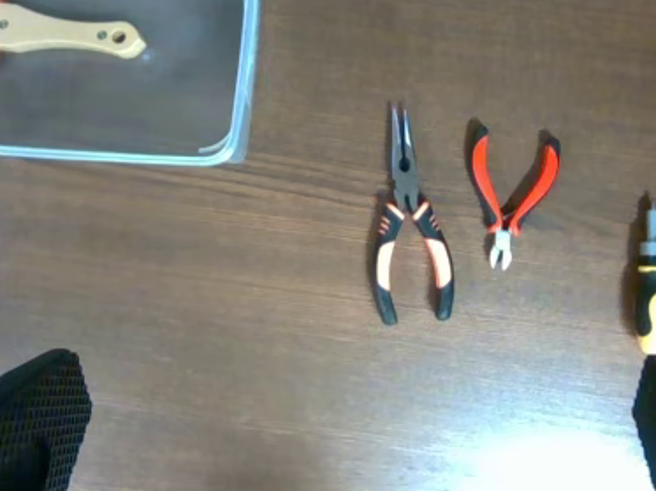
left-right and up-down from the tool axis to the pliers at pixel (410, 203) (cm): 3.6 right, 13.4 down
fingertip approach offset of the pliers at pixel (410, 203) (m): 0.321
